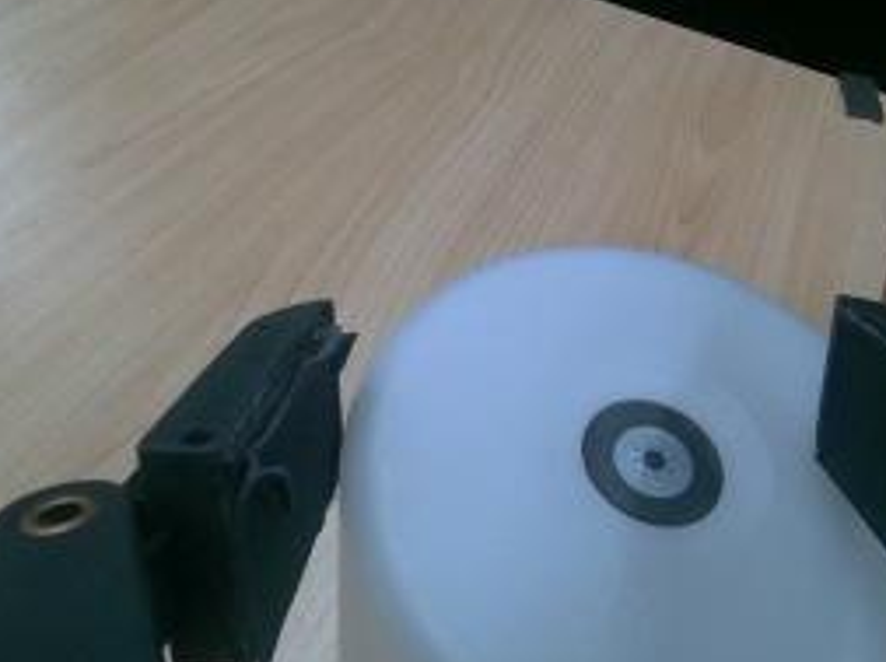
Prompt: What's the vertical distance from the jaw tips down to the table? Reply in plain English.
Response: The drop is 118 millimetres.

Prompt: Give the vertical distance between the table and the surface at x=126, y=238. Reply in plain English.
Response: It's 0 millimetres up.

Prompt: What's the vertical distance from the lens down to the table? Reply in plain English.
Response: The camera is at 205 millimetres.

